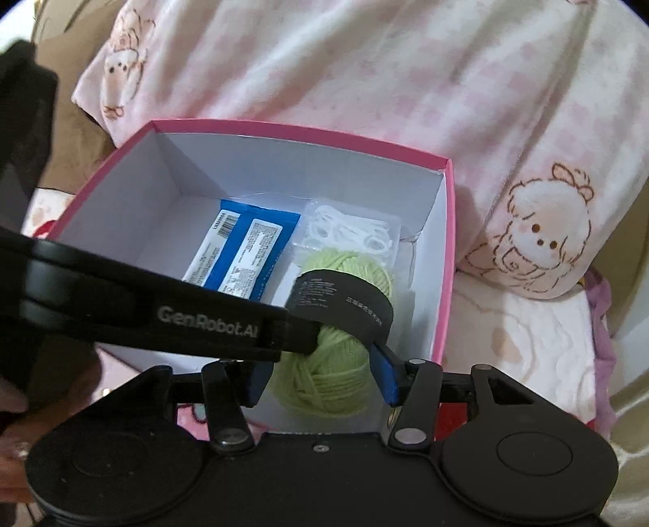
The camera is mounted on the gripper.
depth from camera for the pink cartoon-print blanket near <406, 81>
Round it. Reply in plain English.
The pink cartoon-print blanket near <406, 81> appears at a camera distance of 0.20 m.
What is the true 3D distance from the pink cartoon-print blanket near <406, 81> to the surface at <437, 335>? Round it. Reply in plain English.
The vector from the pink cartoon-print blanket near <406, 81> to the surface at <437, 335> has a length of 0.20 m.
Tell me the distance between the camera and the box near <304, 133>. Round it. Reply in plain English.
The picture puts the box near <304, 133> at a depth of 0.22 m.
